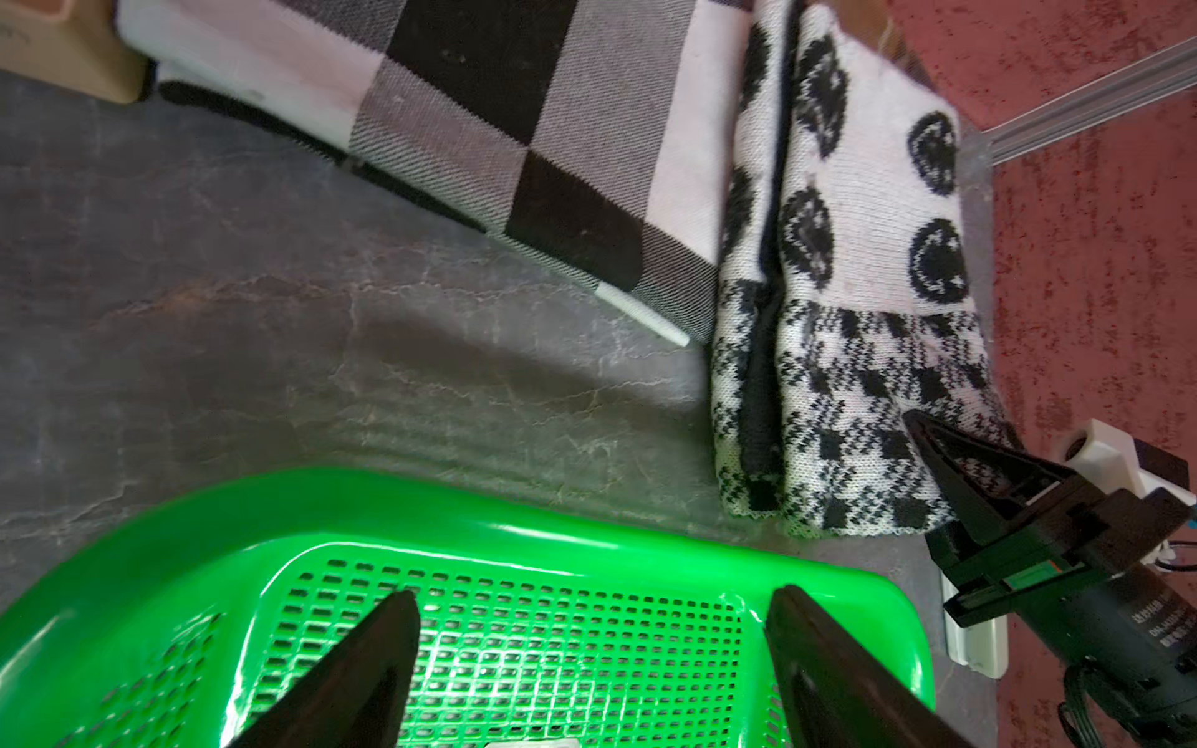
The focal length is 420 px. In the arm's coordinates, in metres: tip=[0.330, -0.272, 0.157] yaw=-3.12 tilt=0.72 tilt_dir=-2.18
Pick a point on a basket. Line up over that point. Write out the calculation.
Basket: at (592, 632)
Spot straight below the gripper: (527, 546)
Gap right in the image ≈ 0.069 m
Gap up in the image ≈ -0.079 m
Image right, in the arm's axes = (cos(yaw), sin(yaw)) = (cos(-3.12), sin(-3.12)) = (-1.000, -0.022)
Image up, in the arm's axes = (-sin(yaw), cos(yaw)) = (0.022, -1.000)
Move = gap right × image right + gap up × image up = 0.069 × (-1.000, -0.022) + (-0.079) × (0.022, -1.000) = (-0.071, 0.077) m
Target = tip + move = (0.330, -0.272) + (-0.071, 0.077) = (0.259, -0.195) m
Distance to move = √((-0.071)² + 0.077²) = 0.105 m
Lined up to begin with (within 0.02 m)? 0.105 ≥ 0.02, so no
